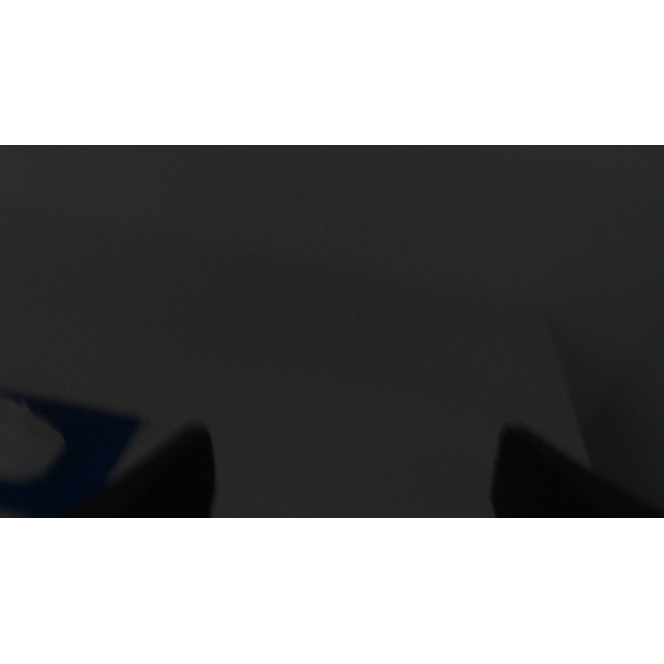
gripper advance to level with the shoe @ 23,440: 20.1 cm
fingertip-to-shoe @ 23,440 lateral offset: left by 23.9 cm
